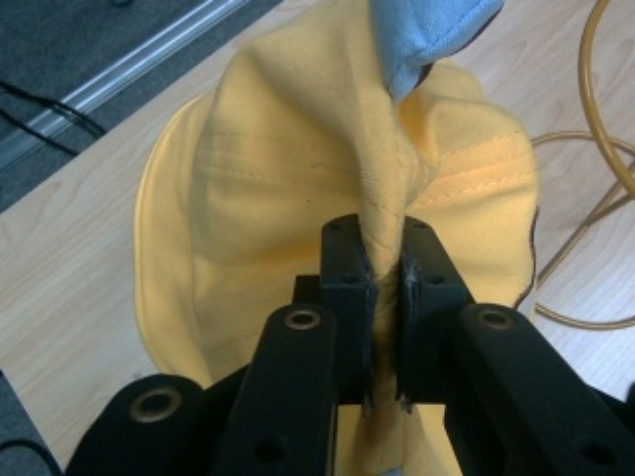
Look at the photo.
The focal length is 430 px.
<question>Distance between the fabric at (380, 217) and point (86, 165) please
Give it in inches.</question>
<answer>Roughly 14.6 in.</answer>
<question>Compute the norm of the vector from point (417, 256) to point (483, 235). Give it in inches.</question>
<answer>Roughly 2.4 in.</answer>
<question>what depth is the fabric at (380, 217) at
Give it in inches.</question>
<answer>Roughly 3.5 in.</answer>
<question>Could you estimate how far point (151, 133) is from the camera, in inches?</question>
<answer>Roughly 15.2 in.</answer>
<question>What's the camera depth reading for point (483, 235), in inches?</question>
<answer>Roughly 5.5 in.</answer>
